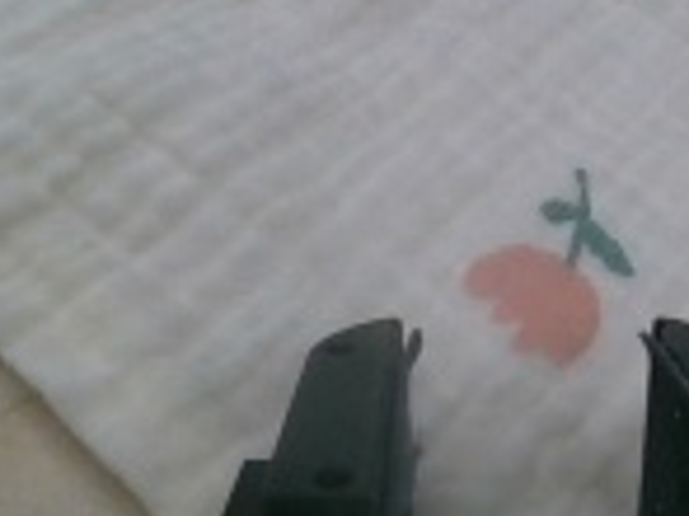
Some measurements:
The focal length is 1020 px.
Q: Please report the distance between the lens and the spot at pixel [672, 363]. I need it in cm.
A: 8.9 cm.
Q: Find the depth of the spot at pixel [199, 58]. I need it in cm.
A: Close to 14.8 cm.
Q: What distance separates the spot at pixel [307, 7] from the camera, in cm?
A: Close to 15.6 cm.
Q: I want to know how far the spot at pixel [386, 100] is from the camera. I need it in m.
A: Approximately 0.147 m.
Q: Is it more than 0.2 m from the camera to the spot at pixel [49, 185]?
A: No
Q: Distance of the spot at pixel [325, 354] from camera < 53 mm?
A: No
